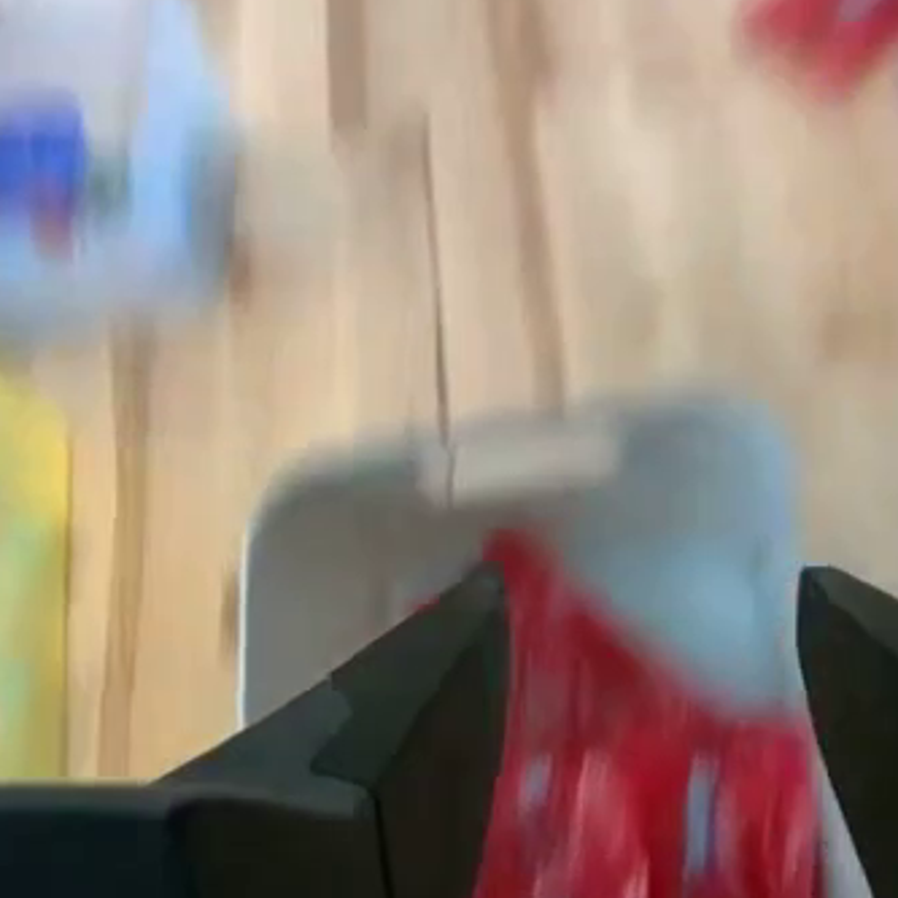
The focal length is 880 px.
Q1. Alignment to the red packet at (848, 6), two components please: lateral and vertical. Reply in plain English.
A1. Go 9.8 centimetres right and 10.4 centimetres up.

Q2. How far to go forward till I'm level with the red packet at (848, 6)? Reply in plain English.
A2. 29.2 centimetres in the pointing direction.

